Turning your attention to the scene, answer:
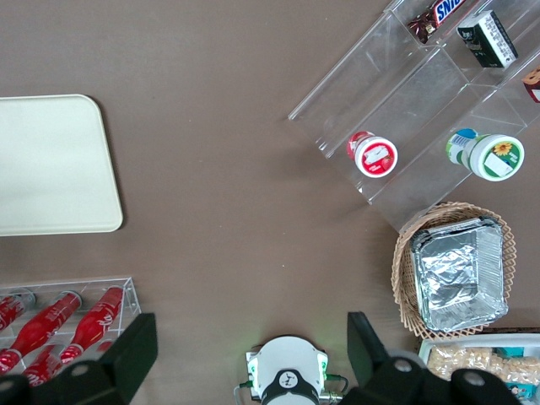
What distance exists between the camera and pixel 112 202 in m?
0.636

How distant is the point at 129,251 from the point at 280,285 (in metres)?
0.315

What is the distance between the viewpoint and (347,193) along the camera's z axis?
2.085 feet

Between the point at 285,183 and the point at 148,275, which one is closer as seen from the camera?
the point at 285,183

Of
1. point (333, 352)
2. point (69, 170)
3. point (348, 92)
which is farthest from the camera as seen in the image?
point (333, 352)

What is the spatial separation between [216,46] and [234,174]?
0.711 feet

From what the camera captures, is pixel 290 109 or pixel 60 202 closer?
pixel 290 109

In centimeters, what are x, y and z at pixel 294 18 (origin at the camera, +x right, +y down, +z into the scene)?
(3.2, -29.2, 54.0)

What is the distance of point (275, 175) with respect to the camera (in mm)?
622

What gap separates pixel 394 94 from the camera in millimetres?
574

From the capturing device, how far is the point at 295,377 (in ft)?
2.277

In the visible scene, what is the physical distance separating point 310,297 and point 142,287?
13.99 inches

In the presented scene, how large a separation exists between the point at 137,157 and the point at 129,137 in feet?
0.119

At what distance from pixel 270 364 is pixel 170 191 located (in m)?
0.424

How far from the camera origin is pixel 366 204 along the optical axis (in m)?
0.645

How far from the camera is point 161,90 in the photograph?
0.574 meters

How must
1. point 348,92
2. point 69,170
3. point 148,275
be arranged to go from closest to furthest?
point 348,92 → point 69,170 → point 148,275

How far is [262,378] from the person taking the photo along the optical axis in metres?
0.716

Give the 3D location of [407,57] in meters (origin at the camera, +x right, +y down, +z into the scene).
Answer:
(0.220, -0.236, 0.558)

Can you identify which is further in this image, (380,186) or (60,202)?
(60,202)

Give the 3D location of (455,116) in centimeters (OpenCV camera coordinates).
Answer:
(31.4, -14.7, 58.8)

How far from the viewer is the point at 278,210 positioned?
64.6 cm

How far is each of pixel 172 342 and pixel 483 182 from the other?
2.386ft
